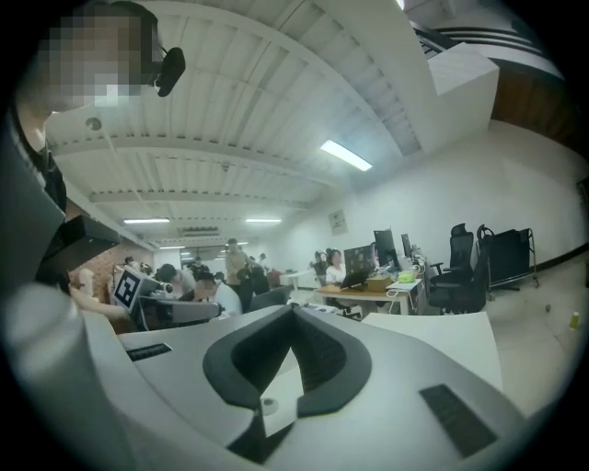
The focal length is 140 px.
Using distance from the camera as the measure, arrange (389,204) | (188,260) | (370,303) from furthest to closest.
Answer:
(188,260)
(389,204)
(370,303)

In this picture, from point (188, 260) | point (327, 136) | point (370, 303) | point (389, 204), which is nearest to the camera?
point (370, 303)

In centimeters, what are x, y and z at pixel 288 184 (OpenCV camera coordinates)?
(-10.0, -146.9, 367.1)

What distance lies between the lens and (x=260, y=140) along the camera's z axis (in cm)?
206.5

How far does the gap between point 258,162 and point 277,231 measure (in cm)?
374.7

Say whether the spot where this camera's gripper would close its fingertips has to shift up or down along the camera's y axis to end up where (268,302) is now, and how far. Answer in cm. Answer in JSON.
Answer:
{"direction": "down", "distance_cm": 41.2}

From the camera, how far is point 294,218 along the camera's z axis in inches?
212.36

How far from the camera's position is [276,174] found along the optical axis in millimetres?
3123

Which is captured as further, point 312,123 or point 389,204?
point 389,204

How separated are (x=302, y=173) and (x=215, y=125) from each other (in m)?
1.94

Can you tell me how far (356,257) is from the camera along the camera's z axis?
4.504 ft

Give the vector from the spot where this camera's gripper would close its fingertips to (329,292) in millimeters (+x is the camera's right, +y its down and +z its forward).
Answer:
(470, 614, 1498)

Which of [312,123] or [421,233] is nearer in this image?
[312,123]

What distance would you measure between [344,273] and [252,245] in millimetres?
4200

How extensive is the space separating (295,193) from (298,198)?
37.0 centimetres

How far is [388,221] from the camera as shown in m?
2.95

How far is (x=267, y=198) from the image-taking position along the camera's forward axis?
4.21m

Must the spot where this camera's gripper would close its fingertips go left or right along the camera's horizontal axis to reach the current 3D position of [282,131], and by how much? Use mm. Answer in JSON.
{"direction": "left", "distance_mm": 143}

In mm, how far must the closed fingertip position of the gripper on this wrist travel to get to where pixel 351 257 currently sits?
1407

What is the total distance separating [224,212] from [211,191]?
1.43 meters

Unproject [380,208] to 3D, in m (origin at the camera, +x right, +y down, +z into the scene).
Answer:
(2.213, -0.736, 3.095)

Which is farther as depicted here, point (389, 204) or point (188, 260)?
point (188, 260)

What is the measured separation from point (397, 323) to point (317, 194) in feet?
14.70

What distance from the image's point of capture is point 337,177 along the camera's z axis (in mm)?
3696

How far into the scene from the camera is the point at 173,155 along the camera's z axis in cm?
177.8

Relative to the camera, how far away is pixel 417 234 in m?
2.46

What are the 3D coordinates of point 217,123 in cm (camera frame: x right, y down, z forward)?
(-108.2, -166.0, 153.6)
